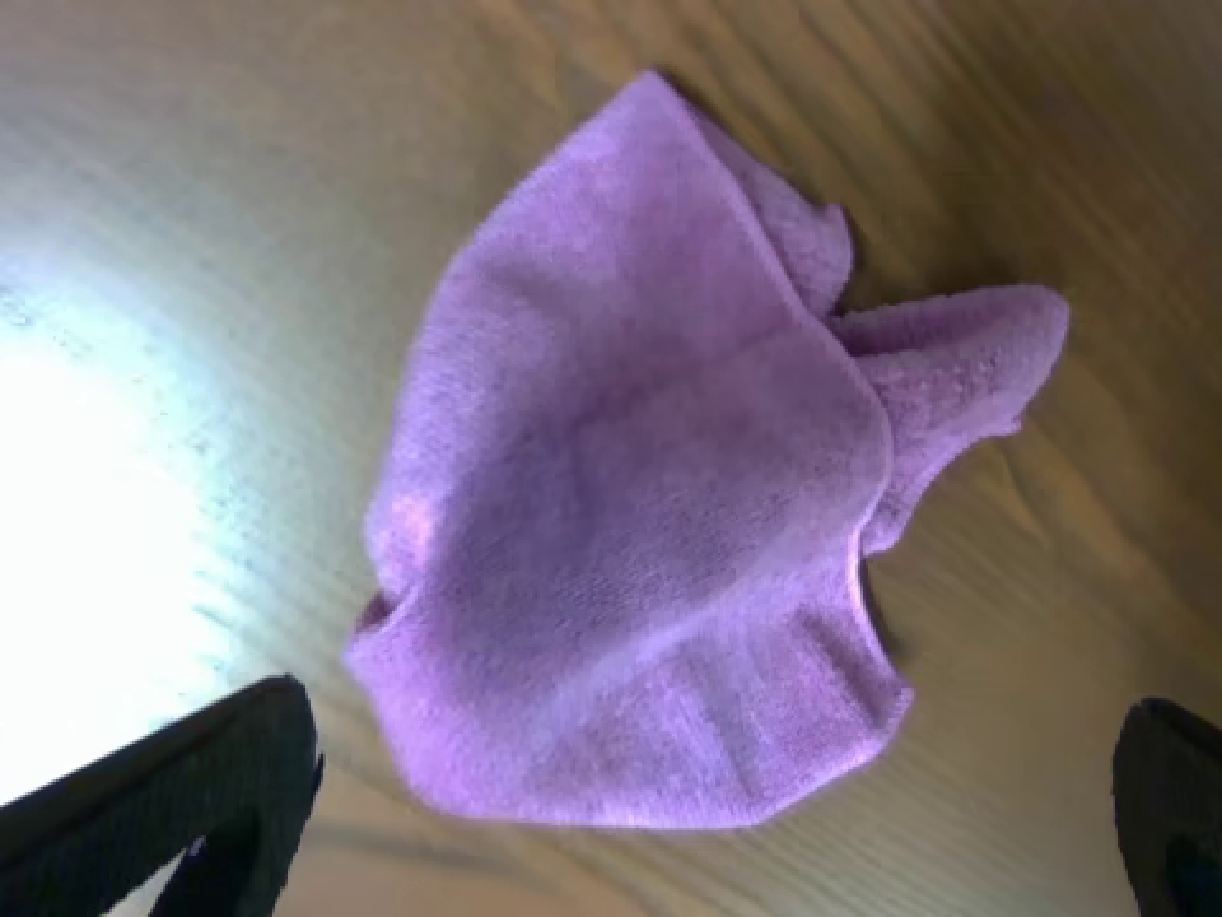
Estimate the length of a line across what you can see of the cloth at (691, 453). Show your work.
Real size ≈ 18.4 cm
Edges: (537, 822), (798, 200)
Apparent size = √((798 − 537)² + (822 − 200)²) = 675 px
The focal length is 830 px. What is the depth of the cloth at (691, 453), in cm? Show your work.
Distance from the camera = focal length × real size ÷ apparent size = 830 × 18.4 ÷ 675 = 22.6 cm
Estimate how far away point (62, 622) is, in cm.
19.9
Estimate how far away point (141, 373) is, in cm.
19.2
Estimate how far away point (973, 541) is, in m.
0.262
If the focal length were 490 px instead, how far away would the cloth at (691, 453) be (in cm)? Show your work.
Distance from the camera = focal length × real size ÷ apparent size = 490 × 18.4 ÷ 675 = 13.4 cm
